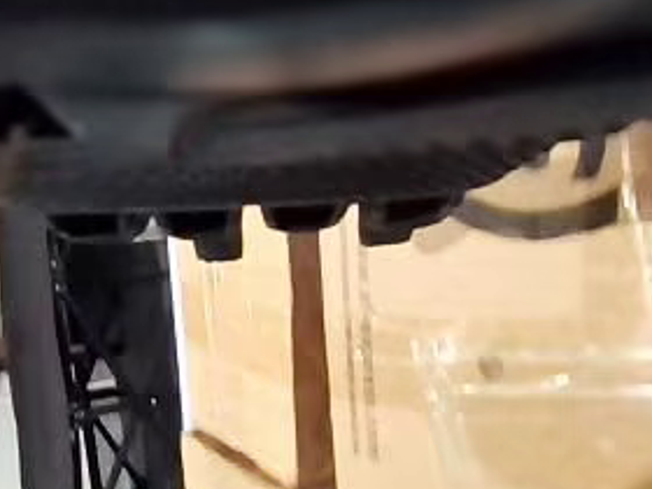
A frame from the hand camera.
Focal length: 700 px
[request] How far from the camera would you say the surface at x=583, y=371 is? I need it in centimeters. Write numbers in words.
[reply] twenty-five centimetres
[request] Distance from the surface at x=583, y=371 to the surface at x=438, y=452? I need it in centimeters. Write numbers in words.
[reply] eight centimetres
[request] From where this photo was taken, how far away is the surface at x=373, y=299? I need it in centimeters. Write numbers in words.
[reply] thirty-three centimetres
[request] I'd like to know which is nearer the camera: the surface at x=417, y=438 or the surface at x=285, y=129.
[reply] the surface at x=285, y=129
[request] Distance, the surface at x=417, y=438 to the surface at x=373, y=299? I need it in centimeters. Write numbers in words.
[reply] six centimetres
[request] What's the length of the vector from the surface at x=285, y=129 to the surface at x=33, y=196? I need it in centimeters. Write numbers in words.
[reply] three centimetres
[request] Estimate the distance between the camera and the surface at x=438, y=452. I need it in centimeters. Write numbers in words.
[reply] thirty-one centimetres
[request] Please report the distance between the lens and the surface at x=187, y=126. I need it in centimeters. Write numbers in words.
[reply] six centimetres
